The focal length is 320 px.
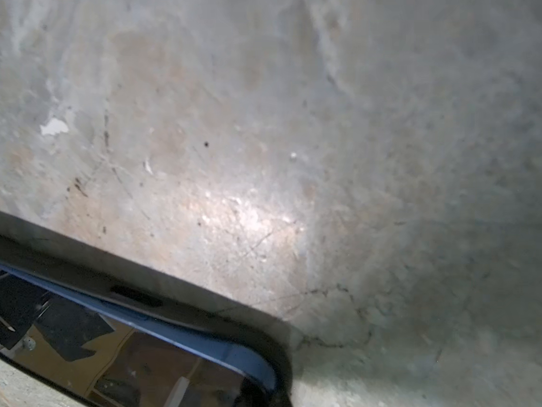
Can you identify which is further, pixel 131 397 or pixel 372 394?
pixel 131 397

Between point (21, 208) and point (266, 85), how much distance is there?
0.334 feet

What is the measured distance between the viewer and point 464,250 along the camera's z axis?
6.7 centimetres

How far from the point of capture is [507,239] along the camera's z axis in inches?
2.50

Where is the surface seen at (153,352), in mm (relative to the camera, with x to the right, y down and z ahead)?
(-42, 50, 110)

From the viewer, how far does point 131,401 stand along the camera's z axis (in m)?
0.129

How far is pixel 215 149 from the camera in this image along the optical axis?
3.02 inches

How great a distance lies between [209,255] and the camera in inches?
3.56

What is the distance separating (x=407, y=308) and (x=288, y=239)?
0.032m

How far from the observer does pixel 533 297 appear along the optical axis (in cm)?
6.6

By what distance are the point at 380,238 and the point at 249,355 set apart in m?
0.050

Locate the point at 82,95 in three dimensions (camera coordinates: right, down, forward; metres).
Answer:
(-0.049, -0.026, 0.083)

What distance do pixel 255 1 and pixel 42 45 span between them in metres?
0.058

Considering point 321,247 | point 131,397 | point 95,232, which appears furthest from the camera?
point 131,397

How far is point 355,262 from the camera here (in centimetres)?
7.6

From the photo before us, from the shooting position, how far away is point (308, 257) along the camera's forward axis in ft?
0.262

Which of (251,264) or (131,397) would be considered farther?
(131,397)

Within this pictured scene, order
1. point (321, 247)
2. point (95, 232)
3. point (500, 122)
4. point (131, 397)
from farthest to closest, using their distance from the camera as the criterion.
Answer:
point (131, 397)
point (95, 232)
point (321, 247)
point (500, 122)

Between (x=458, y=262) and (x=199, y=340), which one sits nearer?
(x=458, y=262)

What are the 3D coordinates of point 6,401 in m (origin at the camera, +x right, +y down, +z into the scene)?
(-0.181, 0.126, 0.204)

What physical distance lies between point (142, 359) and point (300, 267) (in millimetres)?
75

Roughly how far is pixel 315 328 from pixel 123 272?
66 mm

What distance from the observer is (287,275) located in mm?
84
